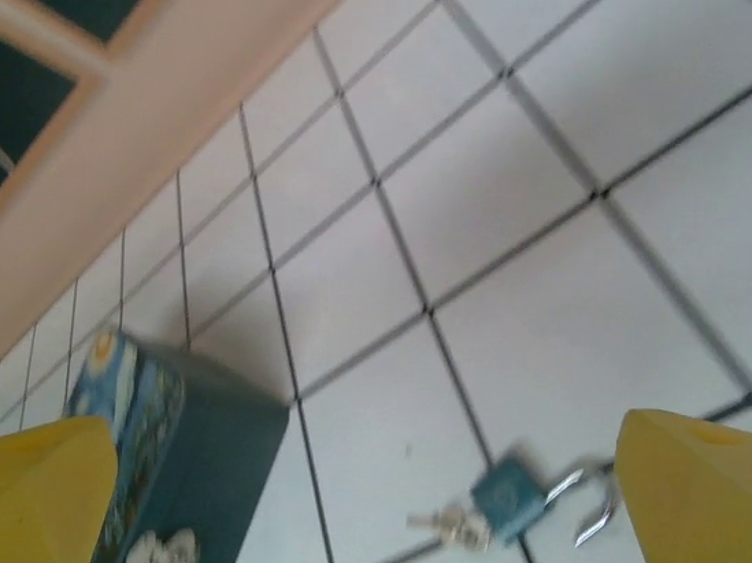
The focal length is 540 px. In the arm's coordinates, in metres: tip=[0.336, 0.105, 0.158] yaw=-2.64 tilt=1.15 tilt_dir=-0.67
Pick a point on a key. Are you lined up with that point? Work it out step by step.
Key: pixel (451, 528)
Where the gripper would land if lowered vertically: (647, 500)
Gap right in the image ≈ -0.082 m
Gap up in the image ≈ -0.005 m
Image right, in the arm's axes = (cos(yaw), sin(yaw)) = (cos(-2.64), sin(-2.64)) = (-0.877, -0.481)
Image up, in the arm's axes = (-sin(yaw), cos(yaw)) = (0.481, -0.877)
Move = gap right × image right + gap up × image up = -0.082 × (-0.877, -0.481) + (-0.005) × (0.481, -0.877) = (0.070, 0.044) m
Goal = tip + move = (0.336, 0.105) + (0.070, 0.044) = (0.406, 0.149) m
Length of the move = √(0.070² + 0.044²) = 0.083 m
Lined up (within 0.02 m)? 0.083 ≥ 0.02, so no
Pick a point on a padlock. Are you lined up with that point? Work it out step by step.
Padlock: pixel (510, 489)
Where the gripper would land if lowered vertically: (647, 500)
Gap right in the image ≈ -0.050 m
Gap up in the image ≈ 0.007 m
Image right, in the arm's axes = (cos(yaw), sin(yaw)) = (cos(-2.64), sin(-2.64)) = (-0.877, -0.481)
Image up, in the arm's axes = (-sin(yaw), cos(yaw)) = (0.481, -0.877)
Move = gap right × image right + gap up × image up = -0.050 × (-0.877, -0.481) + 0.007 × (0.481, -0.877) = (0.047, 0.018) m
Goal = tip + move = (0.336, 0.105) + (0.047, 0.018) = (0.383, 0.123) m
Length of the move = √(0.047² + 0.018²) = 0.050 m
Lined up (within 0.02 m)? 0.050 ≥ 0.02, so no
